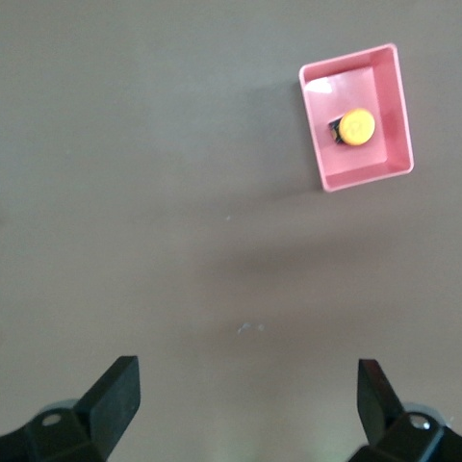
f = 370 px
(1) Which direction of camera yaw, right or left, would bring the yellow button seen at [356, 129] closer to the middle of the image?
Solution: right
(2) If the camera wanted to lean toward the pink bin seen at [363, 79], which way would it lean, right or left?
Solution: right
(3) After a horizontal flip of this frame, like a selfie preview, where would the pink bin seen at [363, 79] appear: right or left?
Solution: left
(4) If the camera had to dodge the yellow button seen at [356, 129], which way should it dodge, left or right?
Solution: left
